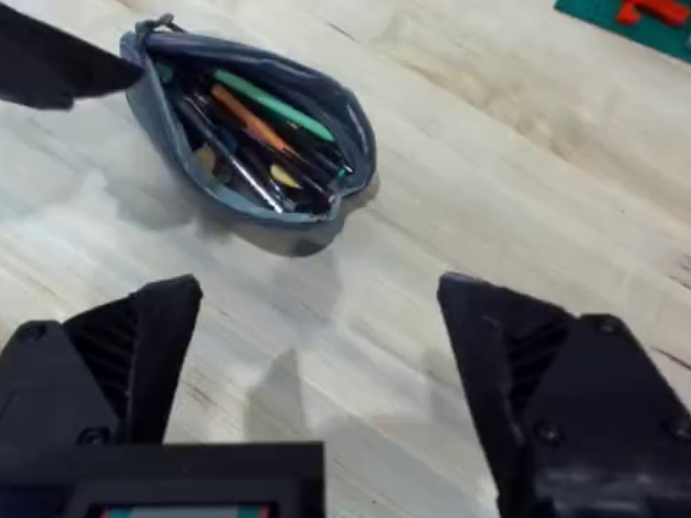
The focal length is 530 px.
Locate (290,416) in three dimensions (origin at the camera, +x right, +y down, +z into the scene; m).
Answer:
(-0.044, 0.124, 0.415)

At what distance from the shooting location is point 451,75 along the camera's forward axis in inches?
18.98

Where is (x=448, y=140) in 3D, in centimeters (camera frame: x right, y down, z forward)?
(9.0, -10.5, 46.9)

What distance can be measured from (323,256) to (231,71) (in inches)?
6.49

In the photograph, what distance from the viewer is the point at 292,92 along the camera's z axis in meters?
0.41

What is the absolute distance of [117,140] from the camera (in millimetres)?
456

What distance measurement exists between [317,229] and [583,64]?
0.947ft

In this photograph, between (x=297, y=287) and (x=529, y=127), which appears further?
(x=529, y=127)

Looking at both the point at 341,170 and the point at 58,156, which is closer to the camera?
the point at 341,170

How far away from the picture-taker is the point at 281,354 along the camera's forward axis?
425mm

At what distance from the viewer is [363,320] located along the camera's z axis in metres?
0.43

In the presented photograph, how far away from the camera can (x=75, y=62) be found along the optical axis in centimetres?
26.4

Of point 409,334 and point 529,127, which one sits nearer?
point 409,334

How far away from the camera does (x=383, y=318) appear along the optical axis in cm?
43.4

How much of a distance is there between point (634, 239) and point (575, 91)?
142 mm

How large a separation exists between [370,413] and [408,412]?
0.03 meters

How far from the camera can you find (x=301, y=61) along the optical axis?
1.575 feet

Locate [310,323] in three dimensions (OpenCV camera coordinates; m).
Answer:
(-0.029, 0.052, 0.431)

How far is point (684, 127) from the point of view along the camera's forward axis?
0.48 metres

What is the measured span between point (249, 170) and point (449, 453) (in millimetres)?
273

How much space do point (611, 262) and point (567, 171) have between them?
8.5 cm
